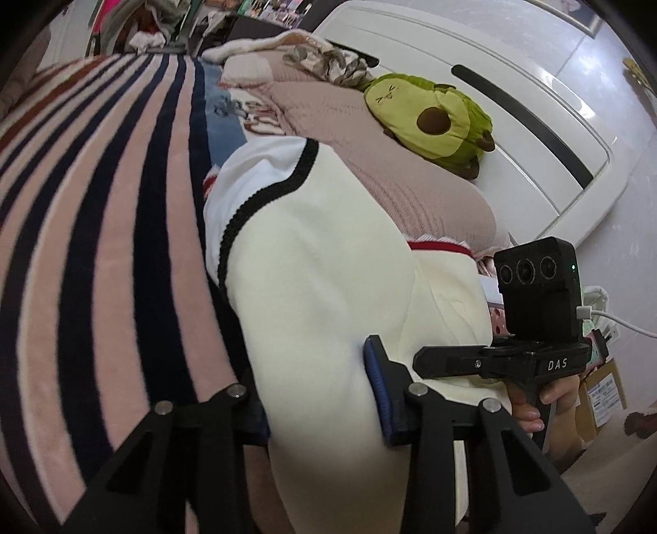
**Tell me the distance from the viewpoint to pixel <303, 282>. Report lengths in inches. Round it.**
Pixel <303, 282> sits about 4 in away.

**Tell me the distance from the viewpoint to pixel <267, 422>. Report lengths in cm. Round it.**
Maybe 8 cm.

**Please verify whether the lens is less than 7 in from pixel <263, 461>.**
yes

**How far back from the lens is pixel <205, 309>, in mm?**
Roughly 163 mm.

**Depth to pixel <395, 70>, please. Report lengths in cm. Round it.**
I'd estimate 65 cm.

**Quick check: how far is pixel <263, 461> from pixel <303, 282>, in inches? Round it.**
approx 4 in

